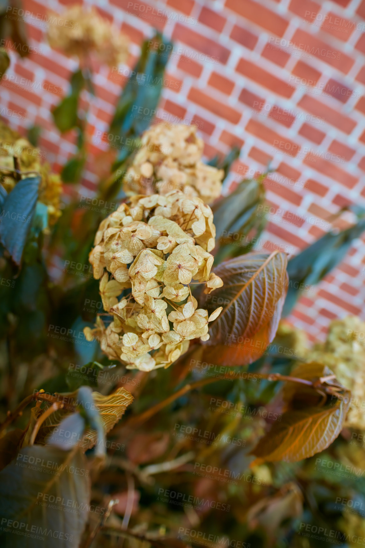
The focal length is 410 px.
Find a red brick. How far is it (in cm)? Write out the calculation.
Location: (322, 51)
Edges: (293, 34), (351, 67)
Size in the image = √((351 - 293)² + (67 - 34)²) = 67 px
Real size ≈ 21.0 cm
Depth = focal length × real size / size in the image = 410 × 21.0 / 67 = 128.5 cm
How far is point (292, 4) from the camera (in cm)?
126.8
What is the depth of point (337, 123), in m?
1.40
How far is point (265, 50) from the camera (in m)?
1.34
